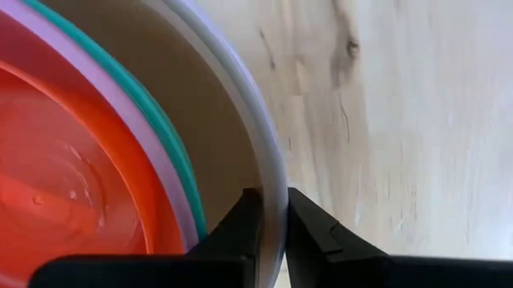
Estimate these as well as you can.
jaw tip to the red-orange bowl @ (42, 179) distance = 9cm
